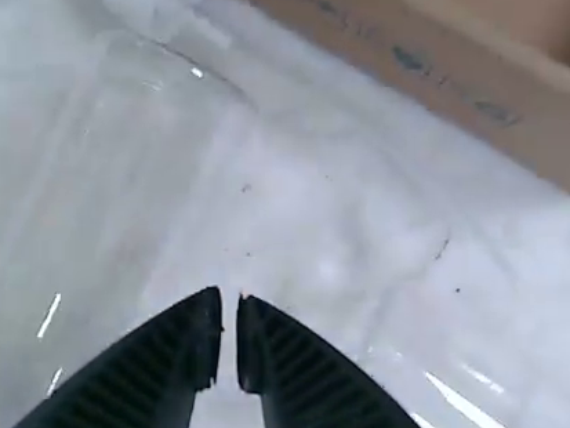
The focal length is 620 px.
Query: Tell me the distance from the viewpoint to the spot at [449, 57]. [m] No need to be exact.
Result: Estimated at 0.13 metres.
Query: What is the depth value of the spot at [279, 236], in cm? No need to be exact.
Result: 17 centimetres from the camera.
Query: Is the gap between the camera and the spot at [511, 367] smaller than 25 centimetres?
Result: yes
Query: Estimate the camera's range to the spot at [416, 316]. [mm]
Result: Around 174 millimetres.
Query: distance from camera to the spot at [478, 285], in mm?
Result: Estimated at 175 millimetres.
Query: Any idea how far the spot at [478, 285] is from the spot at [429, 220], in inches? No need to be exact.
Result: approx 1 inch
